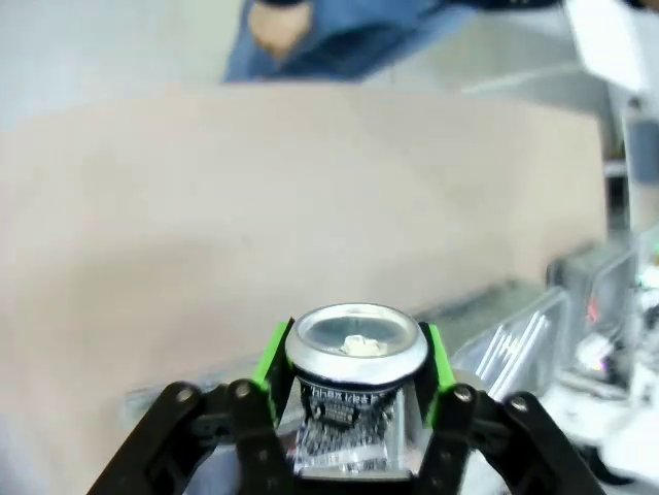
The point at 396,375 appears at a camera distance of 11 cm.
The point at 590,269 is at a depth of 56 cm.
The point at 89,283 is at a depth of 31 cm.
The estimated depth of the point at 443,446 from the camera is 8 cm.
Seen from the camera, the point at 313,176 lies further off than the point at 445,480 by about 34 cm.
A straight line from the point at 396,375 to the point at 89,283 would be 33 cm long.
